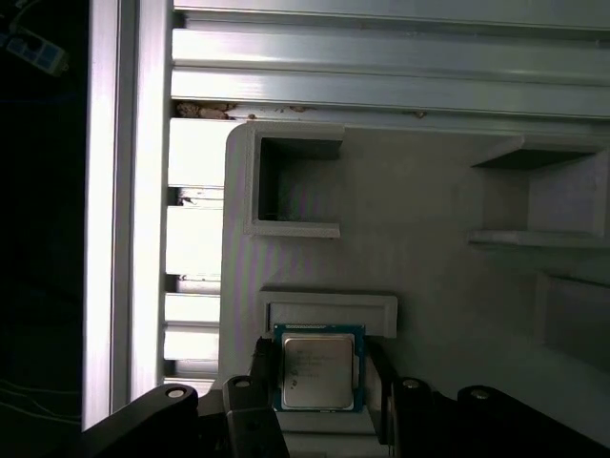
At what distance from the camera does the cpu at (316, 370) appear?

The camera is 15.4 cm from the cpu at (316, 370).

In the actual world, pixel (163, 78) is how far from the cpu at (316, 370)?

About 14.4 cm, straight-line.

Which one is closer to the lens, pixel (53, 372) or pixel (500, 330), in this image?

It looks like pixel (500, 330) is nearer.

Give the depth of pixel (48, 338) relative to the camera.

Around 100.7 cm.

